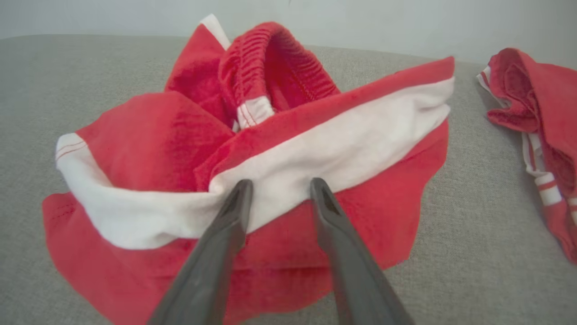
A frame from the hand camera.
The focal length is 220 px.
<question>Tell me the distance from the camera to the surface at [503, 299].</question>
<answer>About 11.0 centimetres.</answer>
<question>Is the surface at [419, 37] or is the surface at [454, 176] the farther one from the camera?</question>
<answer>The surface at [419, 37].</answer>
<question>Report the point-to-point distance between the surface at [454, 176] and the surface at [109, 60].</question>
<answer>About 39.4 centimetres.</answer>
